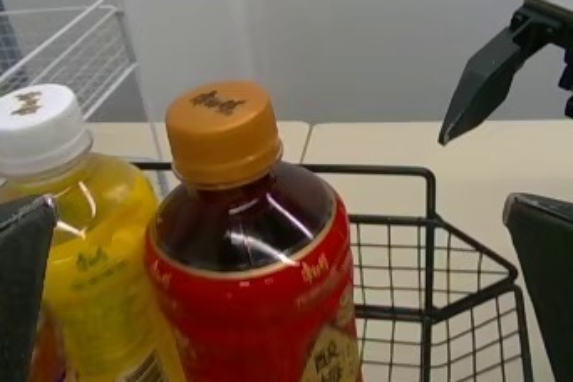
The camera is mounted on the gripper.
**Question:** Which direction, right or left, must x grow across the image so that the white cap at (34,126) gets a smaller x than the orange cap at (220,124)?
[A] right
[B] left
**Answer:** [A] right

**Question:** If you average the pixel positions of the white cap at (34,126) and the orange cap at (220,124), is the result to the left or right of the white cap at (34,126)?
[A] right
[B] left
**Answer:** [A] right

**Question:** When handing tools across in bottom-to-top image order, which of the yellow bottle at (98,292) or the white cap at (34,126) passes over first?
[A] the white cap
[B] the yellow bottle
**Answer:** [B] the yellow bottle

